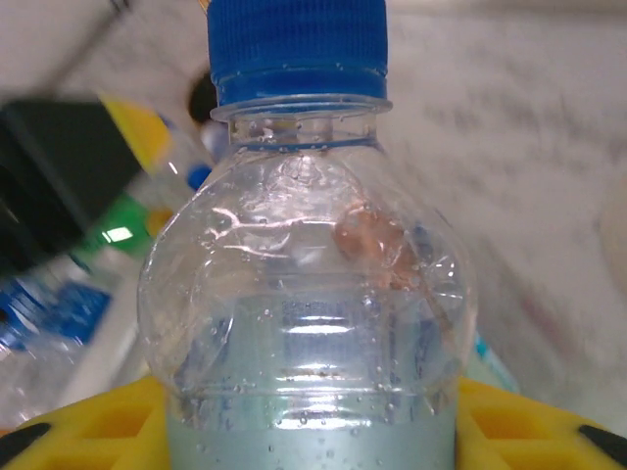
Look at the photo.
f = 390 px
From where the picture was taken, point (130,157) is about 16.6 centimetres away.
From where the picture was taken, point (203,33) is about 58.2 centimetres away.
From where the picture was taken, point (195,86) is about 49.3 centimetres away.
From where the picture was taken, point (278,204) is about 7.5 centimetres away.
